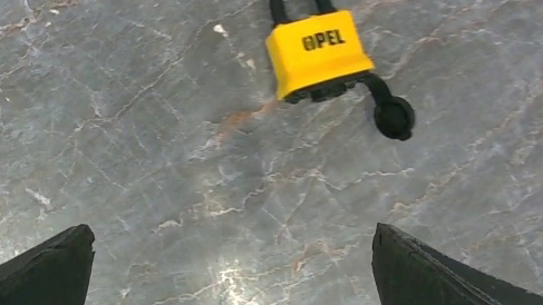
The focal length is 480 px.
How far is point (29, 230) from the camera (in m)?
0.249
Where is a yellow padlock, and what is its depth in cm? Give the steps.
Pixel: (321, 61)
Edges: (267, 45), (355, 26)
Apparent size = sqrt((355 - 267)^2 + (45 - 26)^2) = 90 px
True size ≈ 4.6 cm
Depth = focal length * true size / apparent size = 480 * 4.6 / 90 = 24.5 cm
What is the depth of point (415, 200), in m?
0.280
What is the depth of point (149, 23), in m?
0.253
